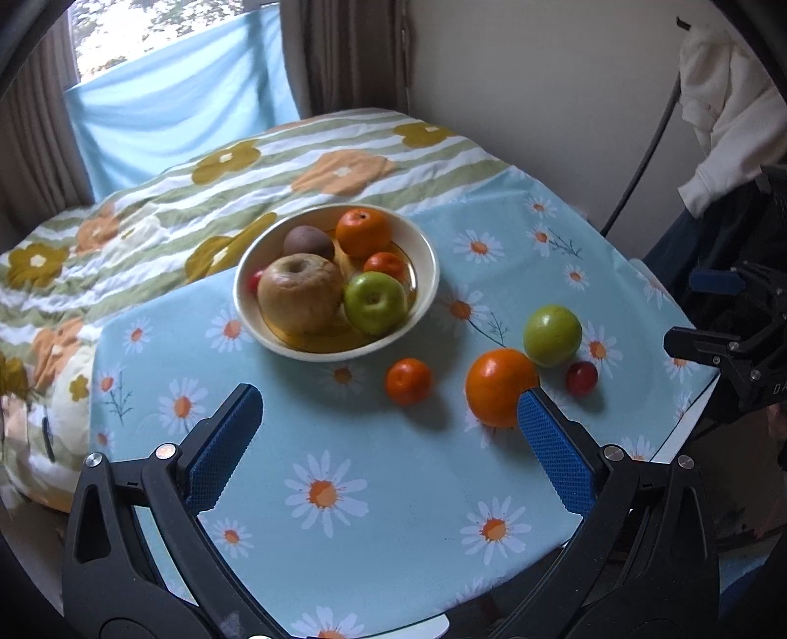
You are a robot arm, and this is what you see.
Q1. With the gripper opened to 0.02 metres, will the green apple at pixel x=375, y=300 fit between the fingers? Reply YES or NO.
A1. NO

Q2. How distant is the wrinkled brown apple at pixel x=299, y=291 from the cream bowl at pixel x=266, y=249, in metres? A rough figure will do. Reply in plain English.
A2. Best guess: 0.12 metres.

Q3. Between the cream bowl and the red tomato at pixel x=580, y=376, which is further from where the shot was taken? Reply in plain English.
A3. I think the cream bowl.

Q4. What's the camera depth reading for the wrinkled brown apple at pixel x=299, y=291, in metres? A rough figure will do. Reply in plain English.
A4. The depth is 0.22 metres.

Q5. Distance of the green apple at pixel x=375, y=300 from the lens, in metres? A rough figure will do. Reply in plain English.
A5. Approximately 0.23 metres.

